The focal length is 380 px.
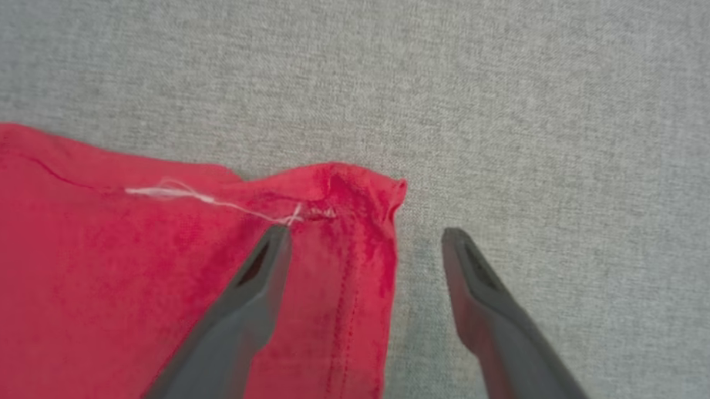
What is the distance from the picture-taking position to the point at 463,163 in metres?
0.14

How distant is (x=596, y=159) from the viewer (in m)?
0.14

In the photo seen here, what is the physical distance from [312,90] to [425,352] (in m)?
0.10

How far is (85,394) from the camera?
0.12 metres

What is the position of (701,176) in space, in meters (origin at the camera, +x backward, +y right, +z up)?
(-0.146, 0.137, 0.009)

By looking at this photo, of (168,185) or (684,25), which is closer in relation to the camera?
(168,185)

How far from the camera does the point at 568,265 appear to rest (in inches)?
5.39

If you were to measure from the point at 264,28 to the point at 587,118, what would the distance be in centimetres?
12.3

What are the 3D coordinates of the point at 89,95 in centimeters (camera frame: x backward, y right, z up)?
(-12.4, -8.9, 3.5)

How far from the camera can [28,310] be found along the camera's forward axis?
11.7 centimetres

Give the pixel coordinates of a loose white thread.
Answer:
(206, 199)

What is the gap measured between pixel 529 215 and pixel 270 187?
9.1cm

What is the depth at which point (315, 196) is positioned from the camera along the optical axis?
0.397 ft

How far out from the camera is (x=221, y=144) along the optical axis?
0.416 ft

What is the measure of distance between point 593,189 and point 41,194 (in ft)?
0.62

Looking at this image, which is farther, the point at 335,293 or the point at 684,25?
the point at 684,25

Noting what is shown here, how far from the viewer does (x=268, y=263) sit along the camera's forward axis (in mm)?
87
